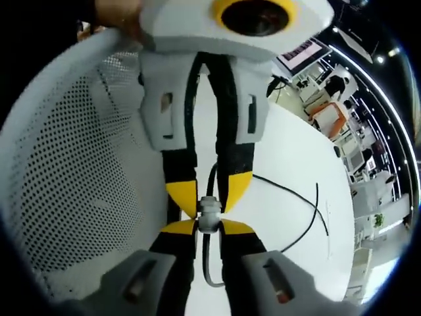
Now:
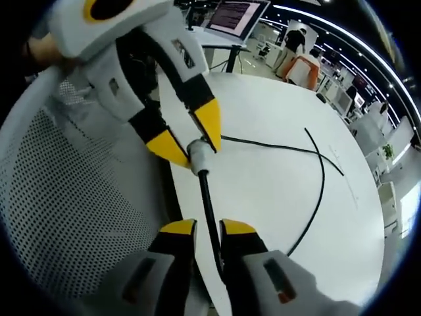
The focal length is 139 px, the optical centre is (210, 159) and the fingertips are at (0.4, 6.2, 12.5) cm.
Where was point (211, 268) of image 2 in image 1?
[199, 273]
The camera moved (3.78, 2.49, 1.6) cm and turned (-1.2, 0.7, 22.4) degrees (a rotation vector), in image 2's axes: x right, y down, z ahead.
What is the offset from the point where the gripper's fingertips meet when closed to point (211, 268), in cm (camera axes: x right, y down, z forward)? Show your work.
In image 1: (199, 273)
Lens distortion: too large to triangulate
Depth ≈ 16.5 cm
Right of the camera ≈ 0.1 cm
Down from the camera ≈ 16.6 cm
Offset = (right, down, depth) - fingertips = (0.1, 16.6, 16.5) - (0.4, 6.2, 12.5) = (-0.3, 10.4, 4.0) cm
Would closing now pinch that exact spot? no
